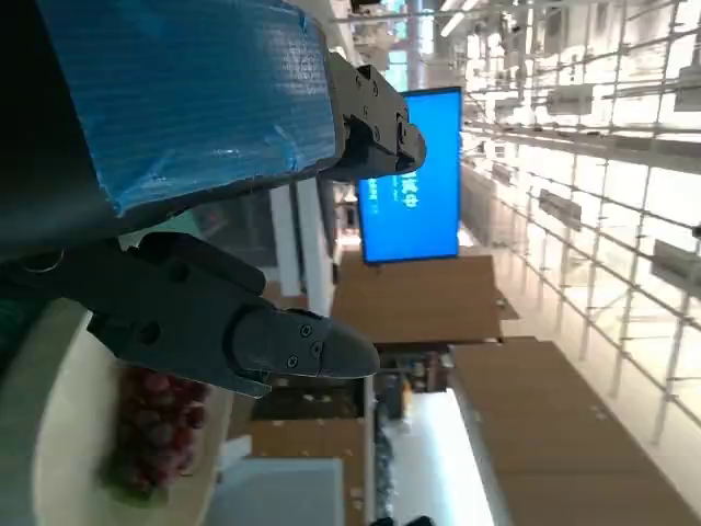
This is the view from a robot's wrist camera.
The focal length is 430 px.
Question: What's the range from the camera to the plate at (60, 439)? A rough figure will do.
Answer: 271mm

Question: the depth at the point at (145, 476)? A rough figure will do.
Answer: 334mm

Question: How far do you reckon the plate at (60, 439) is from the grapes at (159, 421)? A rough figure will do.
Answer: 75mm

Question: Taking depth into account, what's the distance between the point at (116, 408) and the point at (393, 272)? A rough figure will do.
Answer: 4080mm

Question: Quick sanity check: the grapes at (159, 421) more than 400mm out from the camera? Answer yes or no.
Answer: no

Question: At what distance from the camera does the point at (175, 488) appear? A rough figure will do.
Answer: 376mm

